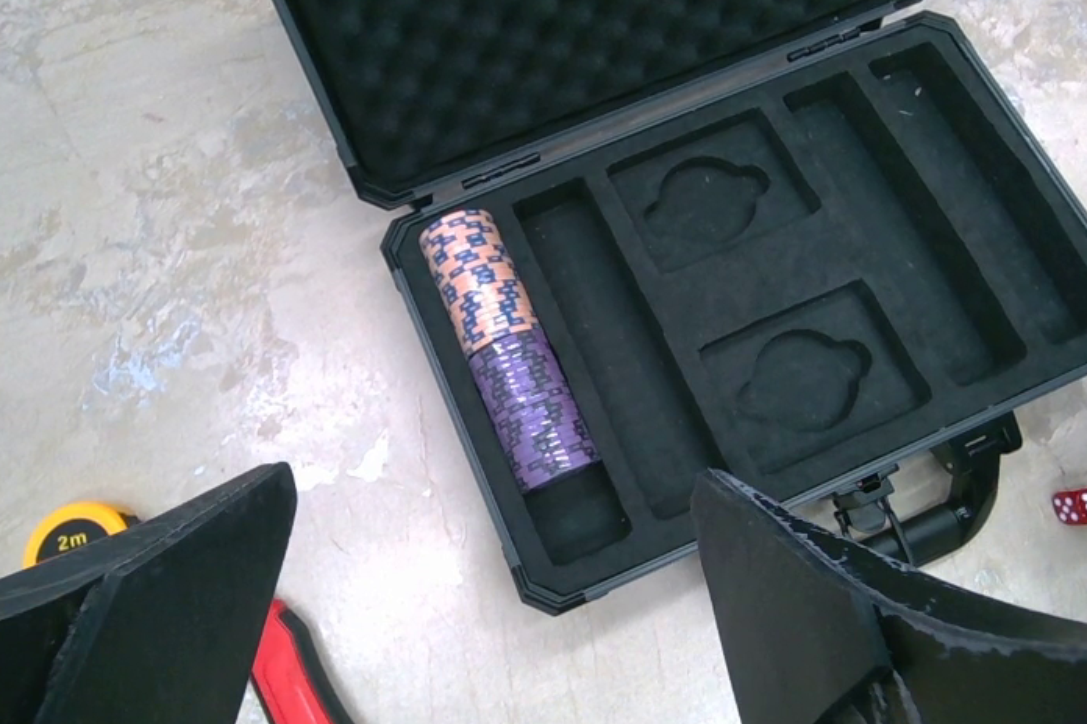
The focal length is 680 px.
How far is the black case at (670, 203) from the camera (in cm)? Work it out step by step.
True span ≈ 33.3 cm
Opposite edges: (410, 311), (988, 72)
Apparent span = √((988 - 410)² + (311 - 72)²) = 625 px
Depth = focal length × true span / apparent span = 680 × 33.3 / 625 = 36.2 cm
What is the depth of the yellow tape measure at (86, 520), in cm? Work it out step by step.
True span ≈ 4.8 cm
Opposite edges: (28, 543), (119, 508)
Apparent span = √((119 - 28)² + (543 - 508)²) = 97 px
Depth = focal length × true span / apparent span = 680 × 4.8 / 97 = 33.6 cm
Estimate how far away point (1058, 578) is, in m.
0.344
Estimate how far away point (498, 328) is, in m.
0.313
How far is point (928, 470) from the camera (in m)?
0.354
